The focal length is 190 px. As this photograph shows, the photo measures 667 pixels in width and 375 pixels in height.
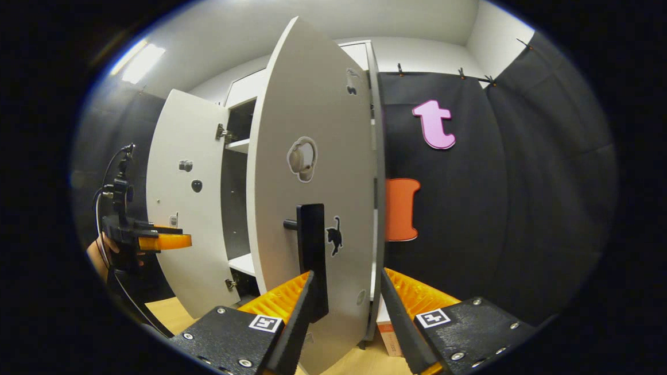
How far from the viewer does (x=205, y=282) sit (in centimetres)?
39.9

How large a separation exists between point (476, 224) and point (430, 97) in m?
0.64

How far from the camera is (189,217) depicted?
39.4 cm

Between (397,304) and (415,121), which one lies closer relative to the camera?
(397,304)

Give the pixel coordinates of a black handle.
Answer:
[311, 246]

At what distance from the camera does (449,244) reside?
562 mm

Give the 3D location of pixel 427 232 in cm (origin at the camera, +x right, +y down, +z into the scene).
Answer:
(34.6, 19.0, 59.7)

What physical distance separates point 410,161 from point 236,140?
0.65 metres

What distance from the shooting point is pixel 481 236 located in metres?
0.52

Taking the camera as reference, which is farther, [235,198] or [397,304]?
[235,198]

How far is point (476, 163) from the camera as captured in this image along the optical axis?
55.4 cm

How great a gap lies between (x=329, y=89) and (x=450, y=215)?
0.62 meters

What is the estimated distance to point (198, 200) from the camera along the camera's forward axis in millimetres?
429

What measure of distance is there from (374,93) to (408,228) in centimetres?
50.5

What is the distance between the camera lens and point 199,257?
405 millimetres

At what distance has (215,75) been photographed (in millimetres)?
1445

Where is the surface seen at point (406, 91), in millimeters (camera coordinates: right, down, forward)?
(323, -498, 675)

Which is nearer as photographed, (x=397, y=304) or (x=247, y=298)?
(x=397, y=304)
